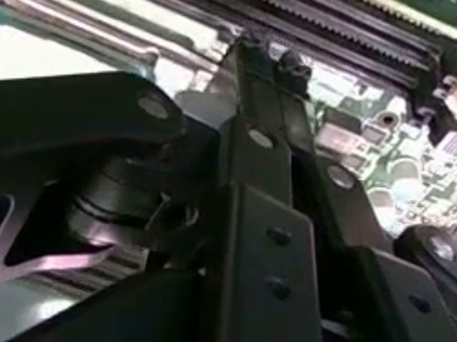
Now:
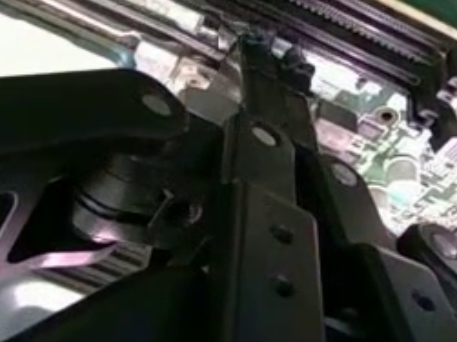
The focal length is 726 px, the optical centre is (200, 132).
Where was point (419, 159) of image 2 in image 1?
[420, 159]
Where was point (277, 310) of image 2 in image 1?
on the gripper
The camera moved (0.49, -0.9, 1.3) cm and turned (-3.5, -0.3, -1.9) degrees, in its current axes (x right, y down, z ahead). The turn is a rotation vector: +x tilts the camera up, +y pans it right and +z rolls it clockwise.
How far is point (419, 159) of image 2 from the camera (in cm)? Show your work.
Same point in image 1: (420, 159)
Lens distortion: small
Corrected for the turn = (420, 159) rotated by (3.5, 0.3, 1.9) degrees = (424, 122)
Shift in y = 122 - 159 = -37 px
Pixels from centre = 122 - 132 = -10 px
Depth = (focal length * move down - pixels from centre * move ahead) / shift = (726 * (-0.9) - (-10) * 1.3) / (-37) = (-653.4 - (-13)) / (-37) = -640.4 / (-37) = 17.3 cm
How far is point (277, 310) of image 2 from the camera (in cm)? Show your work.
Same point in image 1: it moves with the camera, so can't triangulate
Depth by eye ~ 7.7 cm
